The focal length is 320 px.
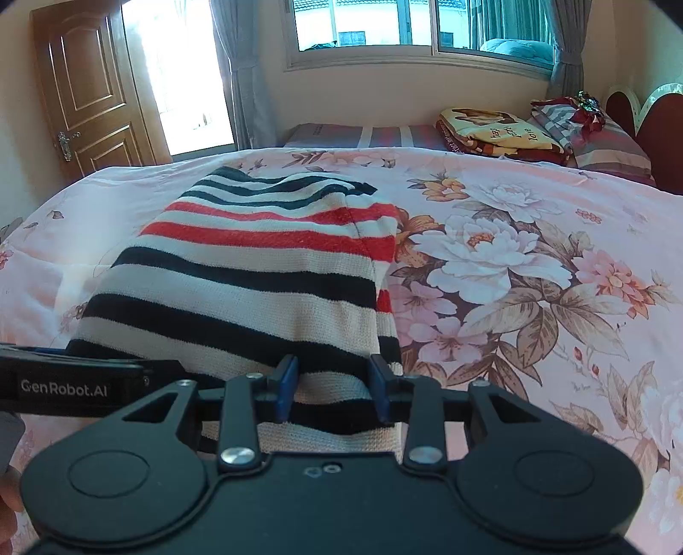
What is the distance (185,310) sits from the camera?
6.57 inches

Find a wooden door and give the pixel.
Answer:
[90,90]

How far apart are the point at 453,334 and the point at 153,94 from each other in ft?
8.795

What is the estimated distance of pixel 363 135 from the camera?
1497mm

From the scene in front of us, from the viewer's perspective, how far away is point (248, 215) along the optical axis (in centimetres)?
24.6

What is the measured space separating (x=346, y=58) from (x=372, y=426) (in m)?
1.954

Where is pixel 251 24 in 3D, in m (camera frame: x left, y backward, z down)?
(0.466, -1.262, -1.480)

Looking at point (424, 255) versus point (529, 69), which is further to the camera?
point (529, 69)

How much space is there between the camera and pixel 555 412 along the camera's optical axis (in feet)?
0.468

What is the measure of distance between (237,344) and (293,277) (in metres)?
0.053

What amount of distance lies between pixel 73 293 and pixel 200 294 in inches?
9.28

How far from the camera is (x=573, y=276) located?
230mm

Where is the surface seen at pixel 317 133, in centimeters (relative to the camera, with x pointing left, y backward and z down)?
(9.5, -158.5, -85.1)

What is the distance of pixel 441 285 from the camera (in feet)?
0.779

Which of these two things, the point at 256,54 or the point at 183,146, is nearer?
the point at 256,54

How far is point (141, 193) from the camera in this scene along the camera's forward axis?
1.452 feet

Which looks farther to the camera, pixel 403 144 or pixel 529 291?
pixel 403 144

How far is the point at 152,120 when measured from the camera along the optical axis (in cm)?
189.3
